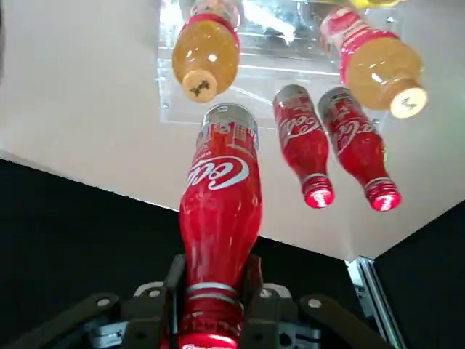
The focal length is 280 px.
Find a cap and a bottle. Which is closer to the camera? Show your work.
Cap: at (199, 81), depth ≈ 22.8 cm
Bottle: at (302, 137), depth ≈ 29.5 cm
Depths: 22.8 < 29.5
Closer to the camera: cap
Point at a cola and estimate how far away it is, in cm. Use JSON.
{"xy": [357, 142], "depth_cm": 29.9}
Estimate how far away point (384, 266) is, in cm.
92.5
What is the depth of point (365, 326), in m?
0.09
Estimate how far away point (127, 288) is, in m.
0.65
